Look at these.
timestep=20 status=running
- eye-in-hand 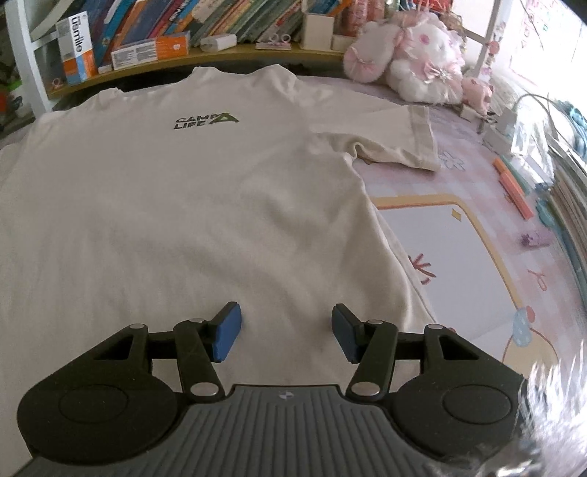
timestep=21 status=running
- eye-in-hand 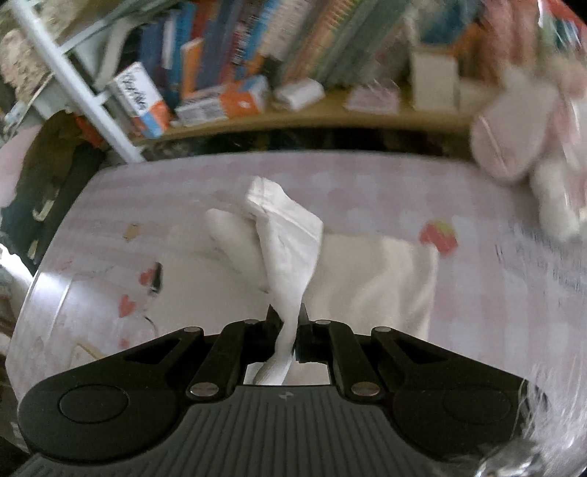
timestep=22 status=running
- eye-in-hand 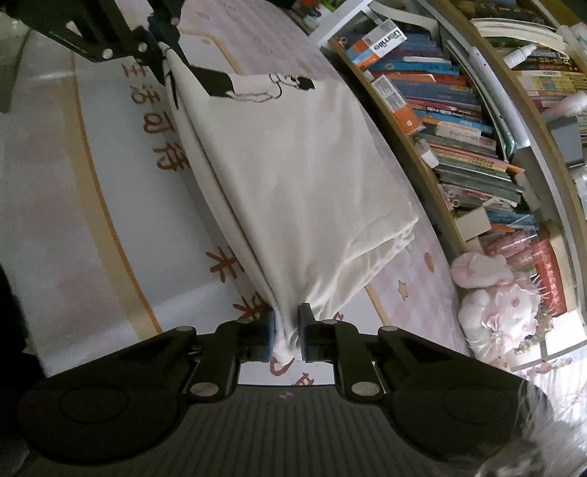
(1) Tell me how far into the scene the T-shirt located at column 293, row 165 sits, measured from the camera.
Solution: About 20.6 centimetres from the camera.
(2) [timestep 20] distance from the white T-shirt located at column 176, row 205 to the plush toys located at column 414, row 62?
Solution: Roughly 42.5 centimetres.
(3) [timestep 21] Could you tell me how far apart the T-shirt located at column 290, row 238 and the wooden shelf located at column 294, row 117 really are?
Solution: They're about 23.6 centimetres apart.
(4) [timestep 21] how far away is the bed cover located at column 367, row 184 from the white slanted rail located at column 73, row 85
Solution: Approximately 52.3 centimetres.
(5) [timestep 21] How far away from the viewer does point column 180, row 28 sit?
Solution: The depth is 29.3 centimetres.
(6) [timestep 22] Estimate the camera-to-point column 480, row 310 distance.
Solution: It's roughly 38.9 centimetres from the lens.
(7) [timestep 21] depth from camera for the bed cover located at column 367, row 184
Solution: Looks like 28.4 centimetres.
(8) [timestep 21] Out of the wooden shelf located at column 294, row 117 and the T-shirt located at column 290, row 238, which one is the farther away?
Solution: The more distant is the wooden shelf.
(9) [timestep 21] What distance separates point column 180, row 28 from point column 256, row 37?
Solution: I get 12.9 centimetres.
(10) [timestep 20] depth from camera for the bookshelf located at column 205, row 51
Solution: Somewhere near 39.2 centimetres.
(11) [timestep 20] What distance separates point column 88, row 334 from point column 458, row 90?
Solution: approx 61.0 centimetres
